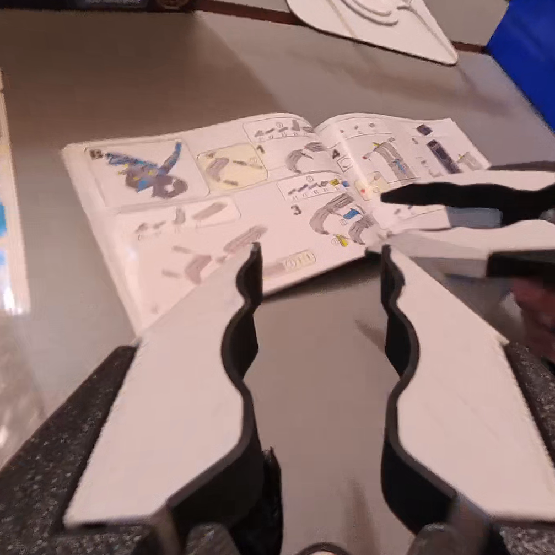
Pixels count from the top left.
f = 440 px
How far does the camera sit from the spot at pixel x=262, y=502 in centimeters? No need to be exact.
20 centimeters
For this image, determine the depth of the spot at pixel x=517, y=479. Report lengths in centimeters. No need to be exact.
6 centimeters
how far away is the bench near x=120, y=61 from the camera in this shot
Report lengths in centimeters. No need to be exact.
33 centimeters
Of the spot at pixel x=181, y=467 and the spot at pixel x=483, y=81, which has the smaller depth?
the spot at pixel x=181, y=467
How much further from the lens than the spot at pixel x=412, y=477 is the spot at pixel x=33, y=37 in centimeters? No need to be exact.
25 centimeters
